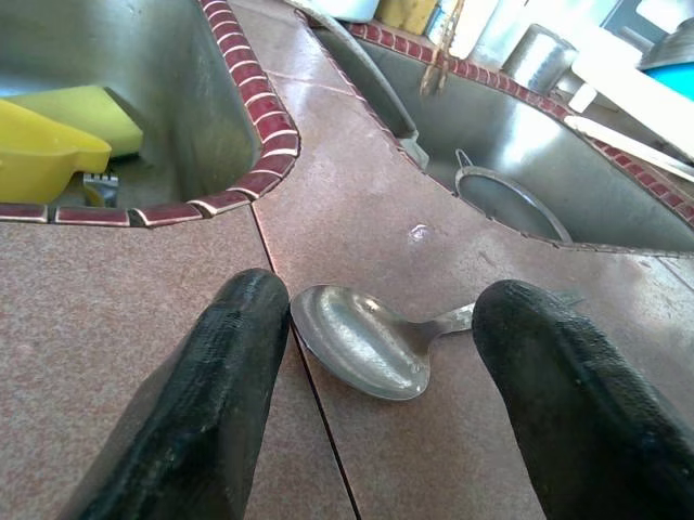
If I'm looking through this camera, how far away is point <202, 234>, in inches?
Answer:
5.2
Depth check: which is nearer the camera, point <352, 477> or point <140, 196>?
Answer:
point <352, 477>
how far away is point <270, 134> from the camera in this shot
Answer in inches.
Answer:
8.2
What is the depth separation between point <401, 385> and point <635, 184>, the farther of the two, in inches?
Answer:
15.6
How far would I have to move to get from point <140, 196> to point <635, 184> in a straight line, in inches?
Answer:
21.1
